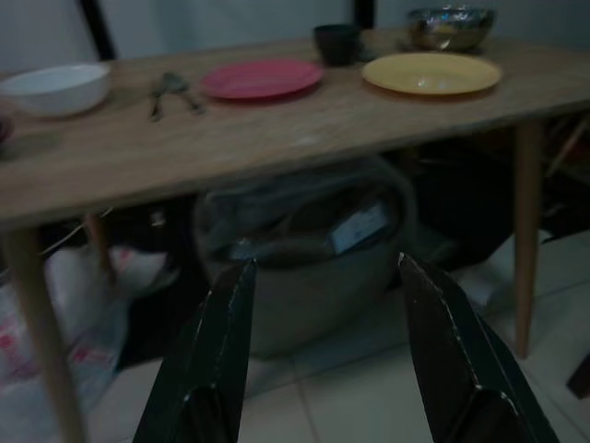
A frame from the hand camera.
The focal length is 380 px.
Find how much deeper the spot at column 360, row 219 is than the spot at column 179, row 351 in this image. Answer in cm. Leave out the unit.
68.5
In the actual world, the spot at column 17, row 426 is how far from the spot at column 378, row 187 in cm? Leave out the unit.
95.6
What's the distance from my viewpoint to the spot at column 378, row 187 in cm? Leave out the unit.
84.2
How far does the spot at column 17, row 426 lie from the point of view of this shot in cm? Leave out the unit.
83.9
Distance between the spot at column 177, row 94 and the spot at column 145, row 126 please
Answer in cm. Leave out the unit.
12.6
